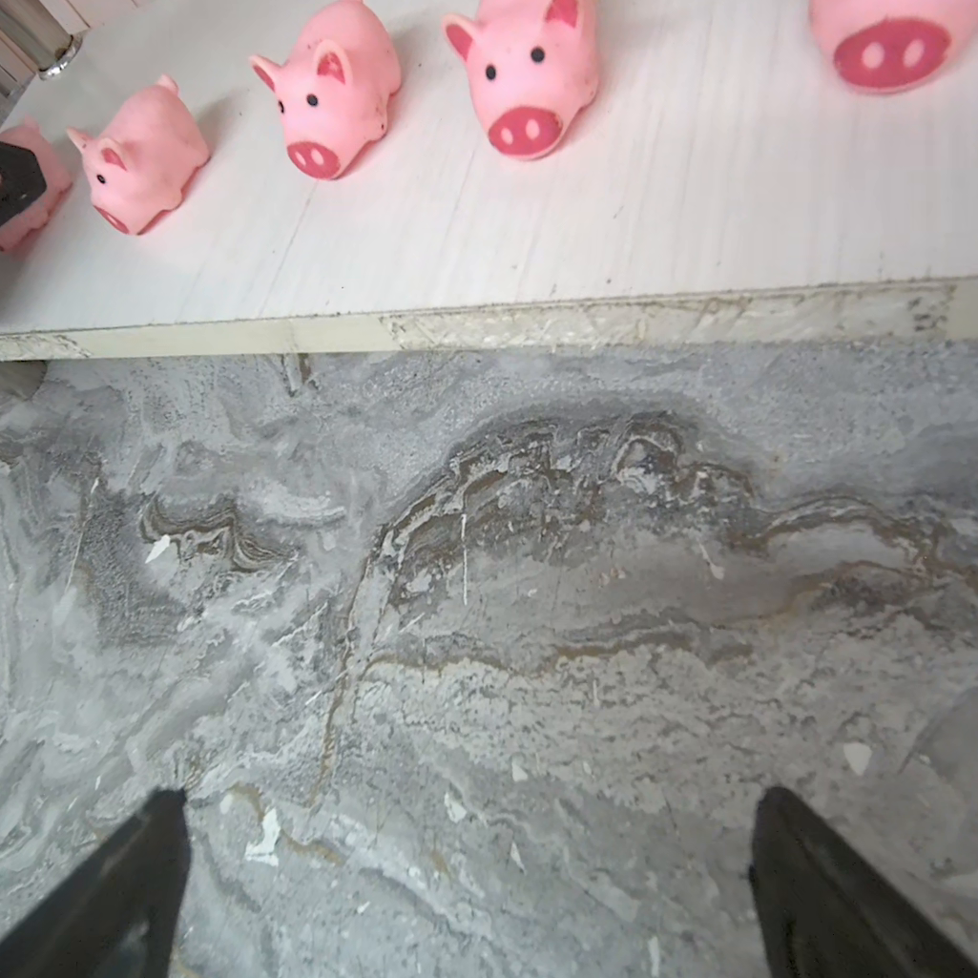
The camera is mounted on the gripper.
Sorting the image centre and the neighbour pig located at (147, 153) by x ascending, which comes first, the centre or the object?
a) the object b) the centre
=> a) the object
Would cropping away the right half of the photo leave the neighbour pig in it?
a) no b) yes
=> b) yes
